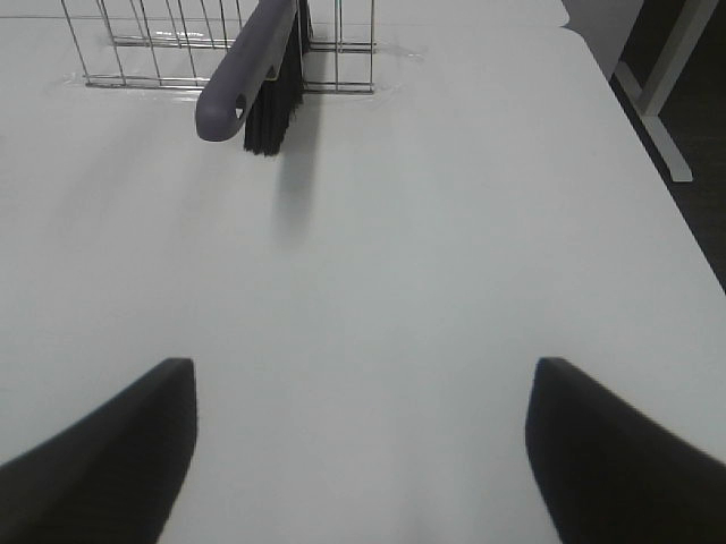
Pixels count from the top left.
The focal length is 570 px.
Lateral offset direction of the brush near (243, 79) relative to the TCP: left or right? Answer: left
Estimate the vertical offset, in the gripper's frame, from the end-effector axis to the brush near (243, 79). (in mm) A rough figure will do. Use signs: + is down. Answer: -44
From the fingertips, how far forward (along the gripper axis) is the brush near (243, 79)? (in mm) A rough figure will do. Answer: 301
